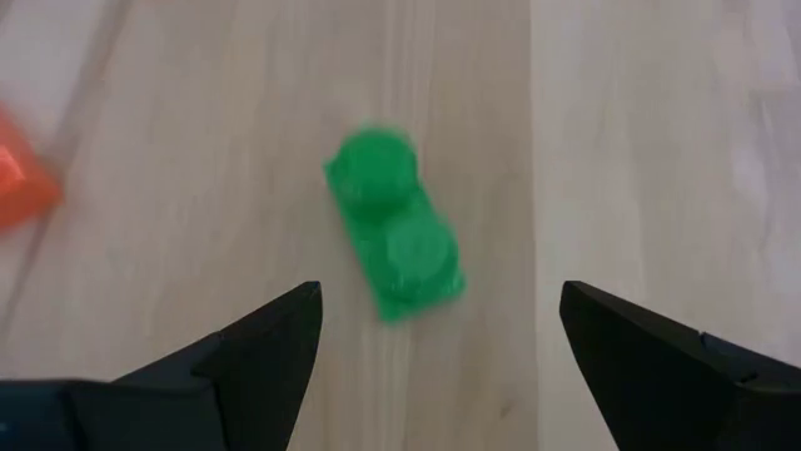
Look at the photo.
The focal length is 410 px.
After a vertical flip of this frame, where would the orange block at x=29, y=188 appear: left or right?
Left.
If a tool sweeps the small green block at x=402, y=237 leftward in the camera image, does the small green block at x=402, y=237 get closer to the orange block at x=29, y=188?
Yes.
